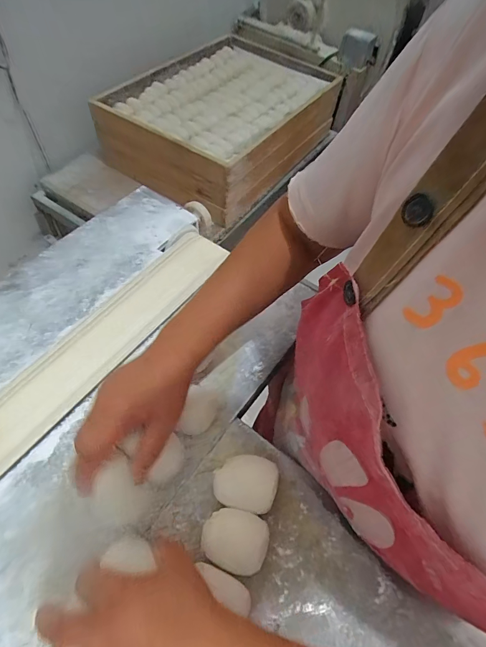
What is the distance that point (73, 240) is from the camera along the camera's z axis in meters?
0.561

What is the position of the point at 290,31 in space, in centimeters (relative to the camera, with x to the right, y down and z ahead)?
(18.0, -110.7, 132.3)

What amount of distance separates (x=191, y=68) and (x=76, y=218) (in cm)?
65.2

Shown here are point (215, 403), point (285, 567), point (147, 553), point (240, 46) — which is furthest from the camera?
point (240, 46)

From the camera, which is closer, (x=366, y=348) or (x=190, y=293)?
(x=366, y=348)

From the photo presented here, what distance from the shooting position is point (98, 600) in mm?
278

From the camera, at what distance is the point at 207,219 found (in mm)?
627

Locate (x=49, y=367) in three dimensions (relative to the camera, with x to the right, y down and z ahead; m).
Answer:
(-0.241, 0.056, 0.436)

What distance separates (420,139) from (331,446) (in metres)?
0.242

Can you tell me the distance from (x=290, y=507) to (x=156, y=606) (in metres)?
0.166

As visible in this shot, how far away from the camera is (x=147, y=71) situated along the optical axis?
1094 millimetres

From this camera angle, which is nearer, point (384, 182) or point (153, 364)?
point (384, 182)

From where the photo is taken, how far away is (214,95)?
4.017ft

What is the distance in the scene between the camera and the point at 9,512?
358mm

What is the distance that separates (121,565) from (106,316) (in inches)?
11.56

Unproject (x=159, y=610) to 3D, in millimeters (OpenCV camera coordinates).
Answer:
(-61, 212, 258)

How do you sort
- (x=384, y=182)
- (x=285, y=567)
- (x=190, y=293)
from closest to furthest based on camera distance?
(x=384, y=182) → (x=285, y=567) → (x=190, y=293)

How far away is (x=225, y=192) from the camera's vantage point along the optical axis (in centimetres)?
104.5

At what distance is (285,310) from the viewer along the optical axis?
1.664 ft

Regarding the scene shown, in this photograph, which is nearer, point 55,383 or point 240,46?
point 55,383

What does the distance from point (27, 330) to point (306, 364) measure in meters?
0.380

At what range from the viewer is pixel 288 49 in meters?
1.361
